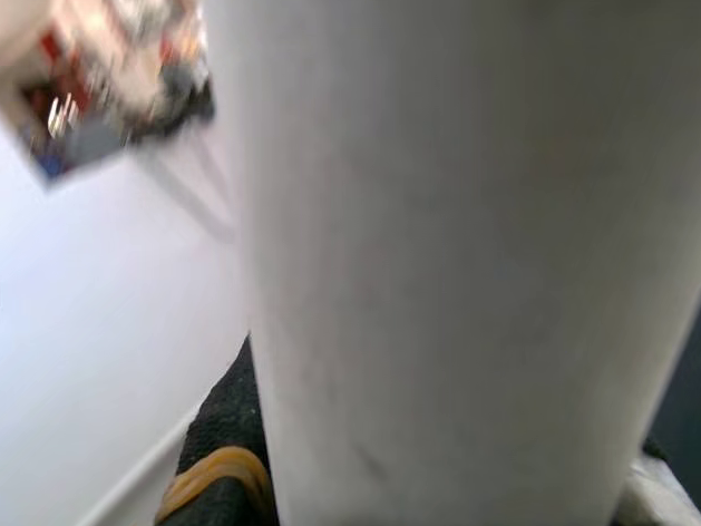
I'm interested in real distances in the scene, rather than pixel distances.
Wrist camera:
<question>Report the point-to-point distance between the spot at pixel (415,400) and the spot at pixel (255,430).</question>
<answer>~2.6 cm</answer>
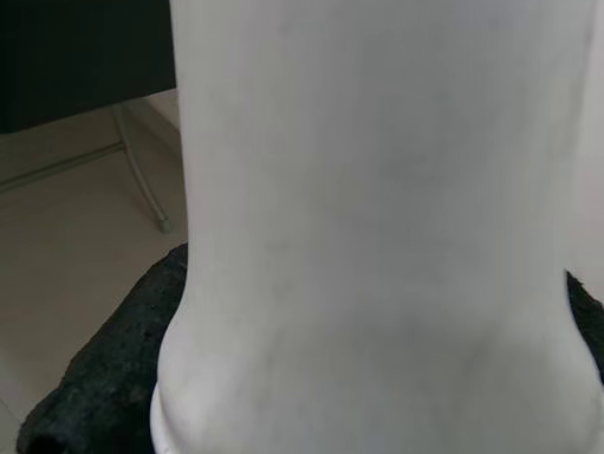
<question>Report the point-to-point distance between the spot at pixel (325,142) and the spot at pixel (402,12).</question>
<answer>~1.9 cm</answer>
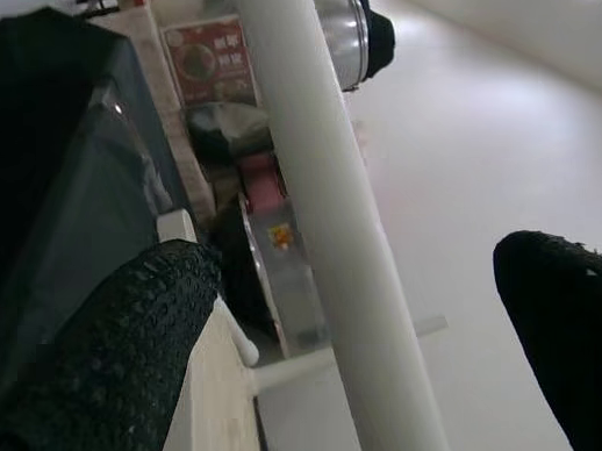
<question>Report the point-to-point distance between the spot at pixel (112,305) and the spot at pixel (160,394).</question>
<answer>~1.5 cm</answer>
